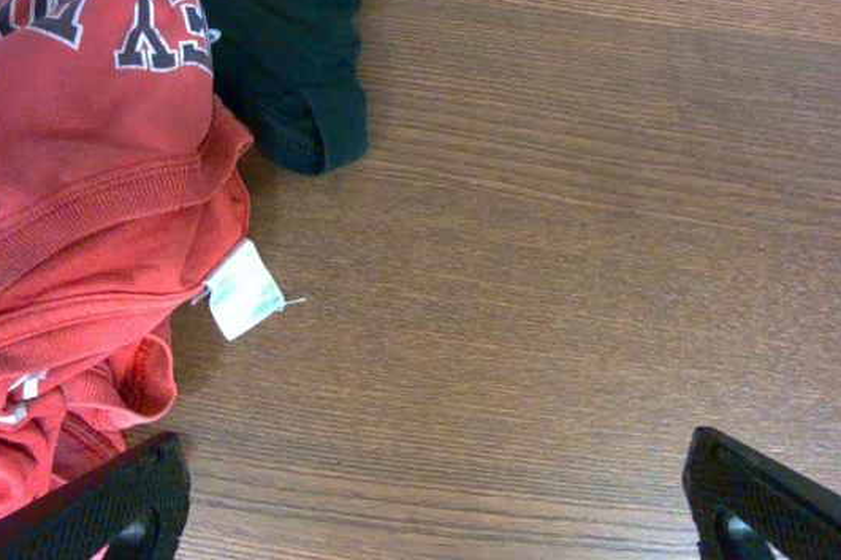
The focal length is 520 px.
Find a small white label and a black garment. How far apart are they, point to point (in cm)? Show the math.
Small white label: pixel (246, 298), depth: about 24.2 cm
Black garment: pixel (289, 45), depth: about 23.5 cm
Difference in the image plane: about 11.9 cm
Depth difference = 24.2 - 23.5 = 0.7 cm
Straight-line distance = sqrt(difference in the image plane^2 + depth difference^2) = sqrt(11.9^2 + 0.7^2) = 11.9 cm
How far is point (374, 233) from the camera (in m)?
0.249
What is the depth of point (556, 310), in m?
0.242
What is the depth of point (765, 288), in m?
0.243
